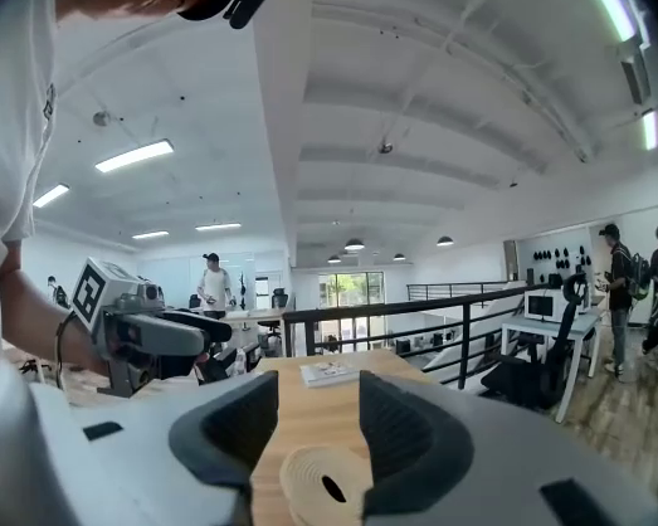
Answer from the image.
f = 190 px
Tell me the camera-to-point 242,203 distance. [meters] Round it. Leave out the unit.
5.0
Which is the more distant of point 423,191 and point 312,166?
point 423,191
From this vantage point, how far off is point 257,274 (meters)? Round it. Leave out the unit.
5.6
